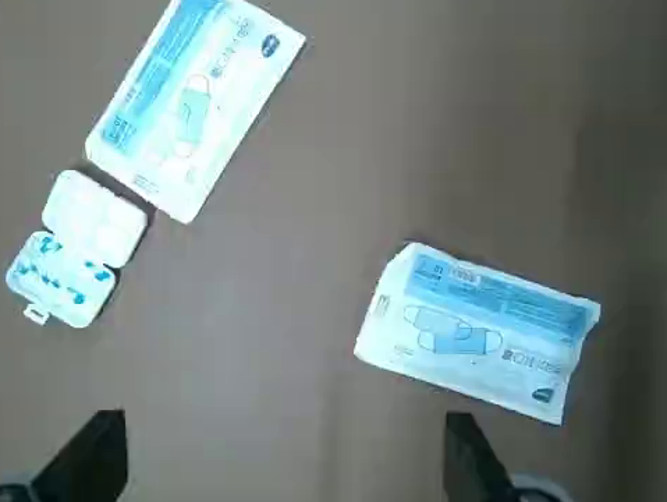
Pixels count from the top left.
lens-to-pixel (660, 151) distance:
59.5 centimeters
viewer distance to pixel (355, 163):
60.1 centimeters
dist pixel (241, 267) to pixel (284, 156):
13.3 centimeters
